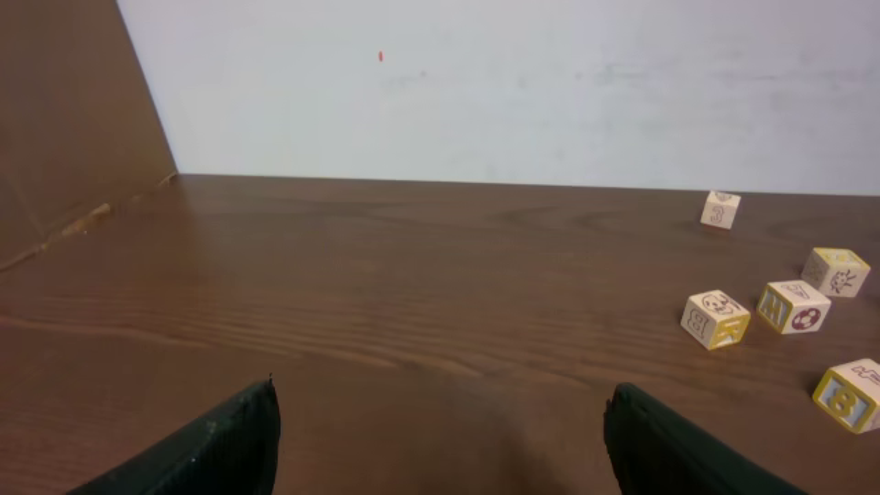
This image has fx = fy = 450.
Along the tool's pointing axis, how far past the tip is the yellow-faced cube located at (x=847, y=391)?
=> Around 5.1 in
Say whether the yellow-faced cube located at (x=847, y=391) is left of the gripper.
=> No
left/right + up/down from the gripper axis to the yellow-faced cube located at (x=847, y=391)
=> Right: 9.6 in, down: 4.8 in
